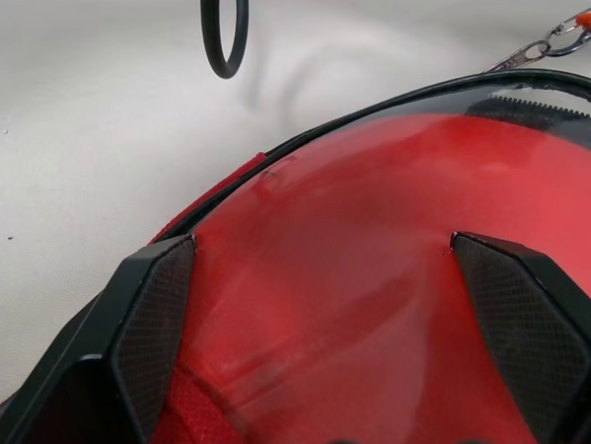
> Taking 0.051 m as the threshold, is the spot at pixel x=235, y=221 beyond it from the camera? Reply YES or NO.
YES.
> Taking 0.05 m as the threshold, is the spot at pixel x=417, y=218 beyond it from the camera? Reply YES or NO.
YES.
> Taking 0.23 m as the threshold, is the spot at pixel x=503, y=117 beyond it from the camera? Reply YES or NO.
NO.
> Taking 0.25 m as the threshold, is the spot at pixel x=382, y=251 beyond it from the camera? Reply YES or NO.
NO.
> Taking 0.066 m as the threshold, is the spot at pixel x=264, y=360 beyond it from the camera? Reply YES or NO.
YES.
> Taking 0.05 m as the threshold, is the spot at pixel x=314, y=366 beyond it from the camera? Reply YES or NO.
YES.
